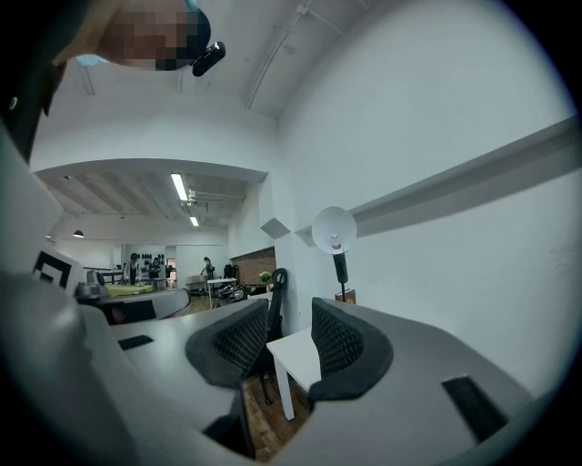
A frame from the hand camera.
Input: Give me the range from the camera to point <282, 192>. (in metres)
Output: 1.282 m
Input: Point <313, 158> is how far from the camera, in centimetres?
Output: 101.4 cm
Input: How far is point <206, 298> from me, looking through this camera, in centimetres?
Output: 433.7 cm
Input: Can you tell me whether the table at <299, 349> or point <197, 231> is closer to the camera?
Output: the table at <299, 349>
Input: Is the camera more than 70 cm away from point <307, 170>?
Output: yes
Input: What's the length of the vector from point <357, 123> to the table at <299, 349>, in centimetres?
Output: 130.4 cm
